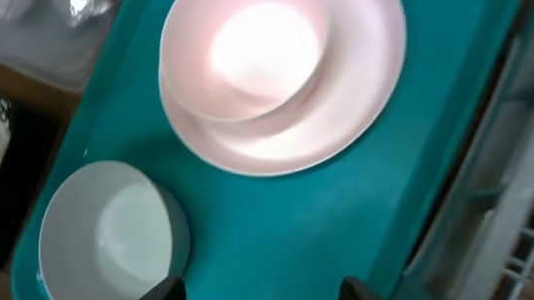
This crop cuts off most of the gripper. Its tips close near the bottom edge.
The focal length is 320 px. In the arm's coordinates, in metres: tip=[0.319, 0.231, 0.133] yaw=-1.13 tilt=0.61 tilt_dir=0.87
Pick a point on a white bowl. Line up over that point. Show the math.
White bowl: at (106, 245)
Spot straight below the gripper: (316, 247)
Error right in the picture ≈ -0.183 m
Error up in the picture ≈ -0.006 m
Picture right, in the arm's axes = (cos(yaw), sin(yaw)) = (cos(-1.13), sin(-1.13)) = (0.427, -0.904)
Picture up, in the arm's axes = (-sin(yaw), cos(yaw)) = (0.904, 0.427)
Move = error right × picture right + error up × picture up = -0.183 × (0.427, -0.904) + (-0.006) × (0.904, 0.427) = (-0.084, 0.163) m
Goal = tip + move = (0.319, 0.231) + (-0.084, 0.163) = (0.235, 0.394) m
Length of the move = √((-0.084)² + 0.163²) = 0.183 m
Already lined up (within 0.02 m)? 0.183 ≥ 0.02, so no
